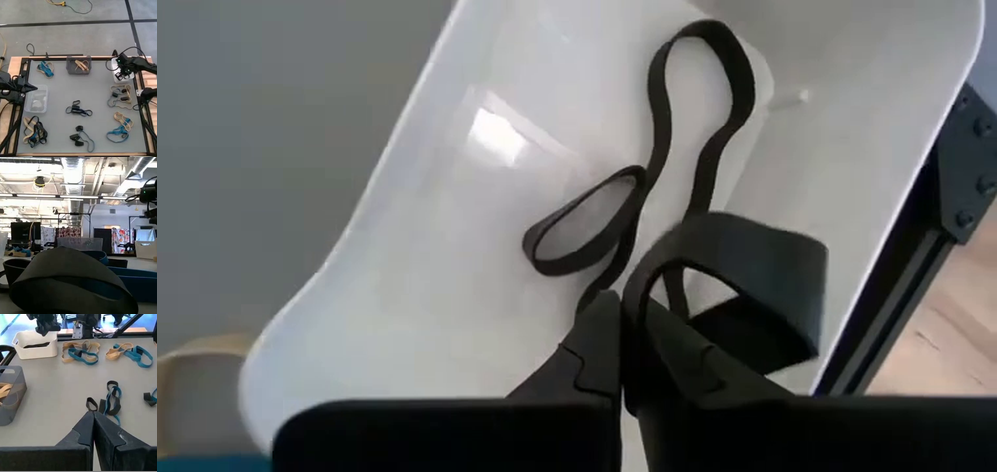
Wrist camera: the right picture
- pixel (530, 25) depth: 171 mm
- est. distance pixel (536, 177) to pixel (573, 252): 35 mm
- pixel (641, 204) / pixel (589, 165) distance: 28 mm
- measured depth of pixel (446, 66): 166 mm
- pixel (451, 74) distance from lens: 166 mm
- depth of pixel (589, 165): 181 mm
